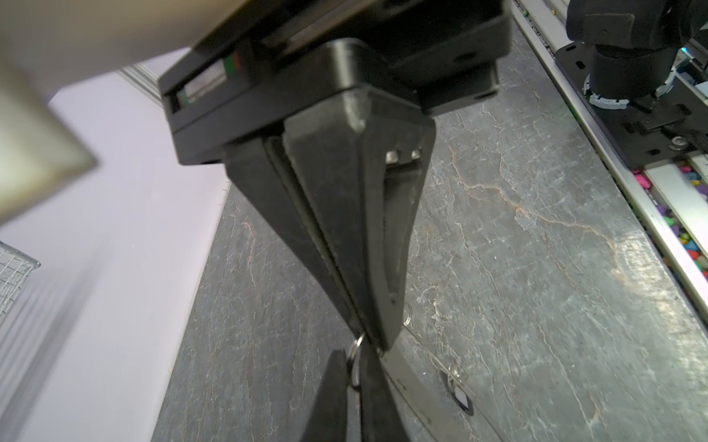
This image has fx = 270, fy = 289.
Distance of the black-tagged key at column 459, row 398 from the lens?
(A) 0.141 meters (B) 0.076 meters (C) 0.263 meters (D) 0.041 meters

C

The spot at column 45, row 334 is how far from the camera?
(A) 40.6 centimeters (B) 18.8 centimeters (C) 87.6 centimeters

A

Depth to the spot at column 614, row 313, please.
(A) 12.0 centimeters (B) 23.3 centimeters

B

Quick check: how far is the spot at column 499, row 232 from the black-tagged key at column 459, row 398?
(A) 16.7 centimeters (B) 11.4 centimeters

A

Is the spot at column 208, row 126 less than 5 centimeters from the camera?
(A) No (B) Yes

A

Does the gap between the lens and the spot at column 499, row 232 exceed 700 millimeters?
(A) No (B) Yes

A

